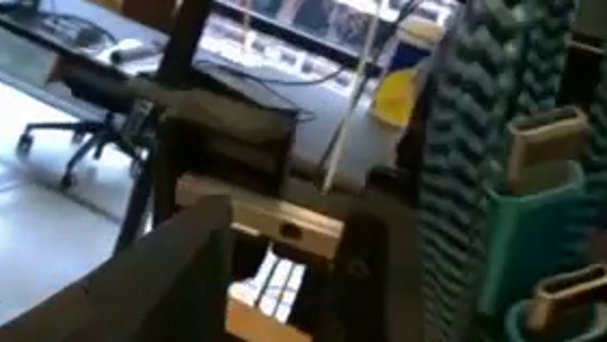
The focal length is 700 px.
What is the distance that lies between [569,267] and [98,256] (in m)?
2.757

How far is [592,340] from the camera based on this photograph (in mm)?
81

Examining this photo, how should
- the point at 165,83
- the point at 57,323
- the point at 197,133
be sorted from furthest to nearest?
the point at 165,83, the point at 197,133, the point at 57,323

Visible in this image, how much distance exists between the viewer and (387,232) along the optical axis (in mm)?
183

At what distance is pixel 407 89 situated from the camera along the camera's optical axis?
1.367 metres

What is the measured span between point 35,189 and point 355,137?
89.12 inches

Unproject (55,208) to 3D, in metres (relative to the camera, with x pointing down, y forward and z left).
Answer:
(0.156, 2.920, 1.041)

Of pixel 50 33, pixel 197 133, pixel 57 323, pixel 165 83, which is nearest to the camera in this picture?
pixel 57 323

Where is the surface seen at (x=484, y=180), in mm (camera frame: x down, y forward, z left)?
(1, 81, -21)

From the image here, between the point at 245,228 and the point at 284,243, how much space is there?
0.012m

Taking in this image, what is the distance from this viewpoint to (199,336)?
0.295ft

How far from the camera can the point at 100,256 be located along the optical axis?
106.45 inches

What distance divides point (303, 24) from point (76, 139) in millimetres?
1268

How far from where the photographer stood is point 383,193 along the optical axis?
19.6cm

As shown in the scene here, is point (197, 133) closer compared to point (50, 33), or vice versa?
point (197, 133)

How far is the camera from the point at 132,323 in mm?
67

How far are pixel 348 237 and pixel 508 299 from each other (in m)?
0.108

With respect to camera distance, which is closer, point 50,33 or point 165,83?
point 165,83

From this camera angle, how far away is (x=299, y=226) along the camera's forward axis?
202 millimetres

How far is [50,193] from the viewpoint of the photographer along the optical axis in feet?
9.938

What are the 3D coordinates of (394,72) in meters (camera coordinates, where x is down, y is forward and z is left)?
(-0.196, 1.381, -0.178)

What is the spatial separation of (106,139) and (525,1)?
3438mm
